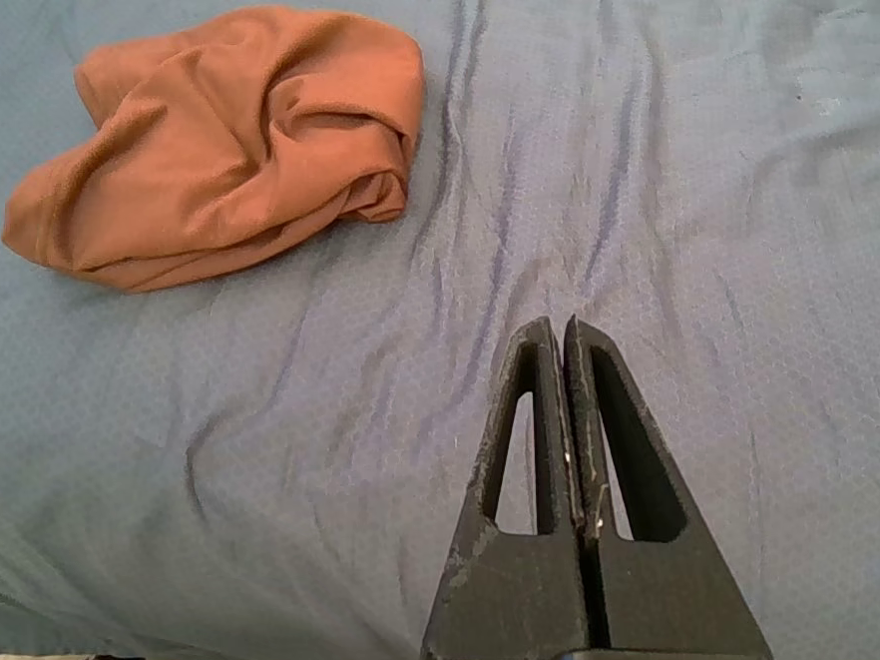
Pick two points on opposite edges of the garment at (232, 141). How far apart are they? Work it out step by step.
Physical span ≈ 28.1 cm
Endpoints: (7, 202), (423, 90)
Span in the image = sqrt((423 - 7)^2 + (202 - 90)^2) = 431 px
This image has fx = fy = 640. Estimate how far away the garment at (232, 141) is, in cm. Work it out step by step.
Depth = focal length * physical span / span in the image = 640 * 28.1 / 431 = 41.7 cm
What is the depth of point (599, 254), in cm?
40.6
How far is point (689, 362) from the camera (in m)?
0.358
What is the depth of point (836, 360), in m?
0.354
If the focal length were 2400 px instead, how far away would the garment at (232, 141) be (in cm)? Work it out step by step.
Depth = focal length * physical span / span in the image = 2400 * 28.1 / 431 = 156.5 cm
